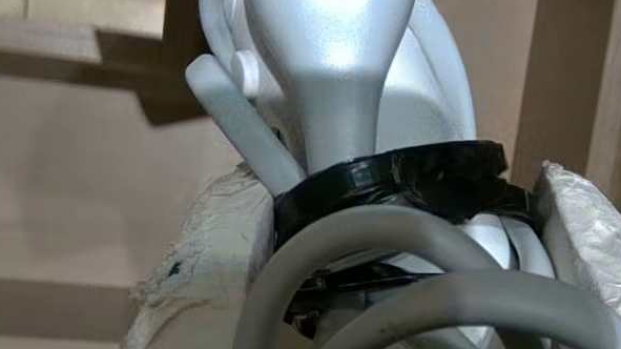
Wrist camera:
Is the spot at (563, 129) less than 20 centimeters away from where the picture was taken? no
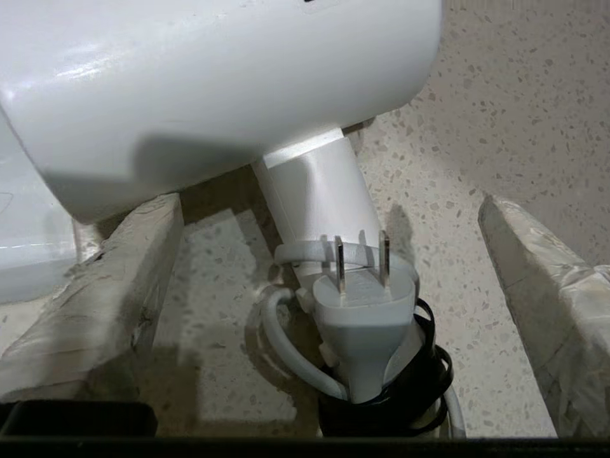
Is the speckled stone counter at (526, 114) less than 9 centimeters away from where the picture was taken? no
